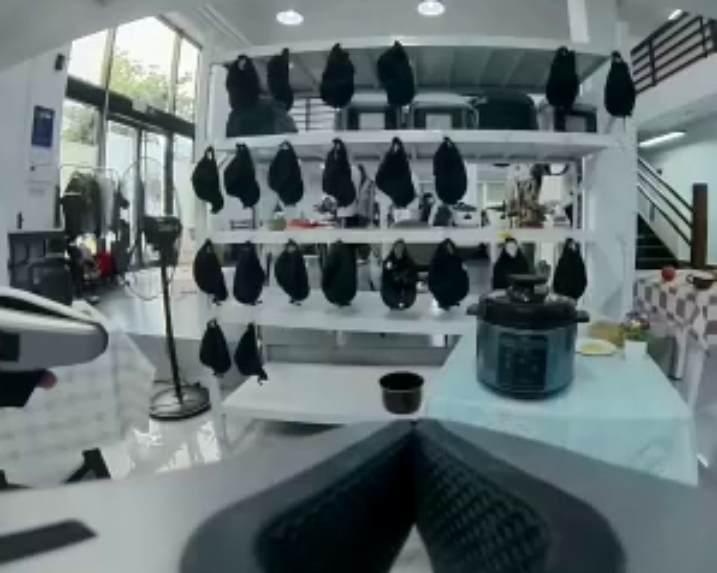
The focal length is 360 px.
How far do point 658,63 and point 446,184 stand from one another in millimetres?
5255

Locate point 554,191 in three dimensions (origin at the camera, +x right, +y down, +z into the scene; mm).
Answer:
(2596, -1251, 4252)

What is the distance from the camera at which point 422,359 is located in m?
2.288

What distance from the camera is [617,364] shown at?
90.1 cm

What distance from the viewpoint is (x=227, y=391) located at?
206.2 cm

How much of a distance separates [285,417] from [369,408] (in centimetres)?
41.0

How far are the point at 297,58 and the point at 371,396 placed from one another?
169.5 centimetres

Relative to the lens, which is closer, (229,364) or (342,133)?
(342,133)

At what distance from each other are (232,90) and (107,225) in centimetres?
423.9

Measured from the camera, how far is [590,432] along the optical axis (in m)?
0.685

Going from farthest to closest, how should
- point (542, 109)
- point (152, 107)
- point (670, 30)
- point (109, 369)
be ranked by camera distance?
point (152, 107) → point (670, 30) → point (542, 109) → point (109, 369)

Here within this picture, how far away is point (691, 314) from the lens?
1.187 metres

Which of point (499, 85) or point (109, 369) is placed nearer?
point (109, 369)

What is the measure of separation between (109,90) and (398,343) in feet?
17.879

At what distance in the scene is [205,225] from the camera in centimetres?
165.4

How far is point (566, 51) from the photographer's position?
1.179 metres

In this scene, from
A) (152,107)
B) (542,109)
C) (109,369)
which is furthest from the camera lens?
(152,107)

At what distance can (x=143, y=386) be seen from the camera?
1229 millimetres

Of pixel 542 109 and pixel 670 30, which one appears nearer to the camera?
pixel 542 109

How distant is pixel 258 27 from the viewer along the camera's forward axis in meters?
3.756

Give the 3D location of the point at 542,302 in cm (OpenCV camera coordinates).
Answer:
(44.0, 4.5, 80.1)

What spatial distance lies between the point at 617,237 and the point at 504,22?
311.5cm

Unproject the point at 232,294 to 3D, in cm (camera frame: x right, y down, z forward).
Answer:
(-60.1, 4.5, 172.7)
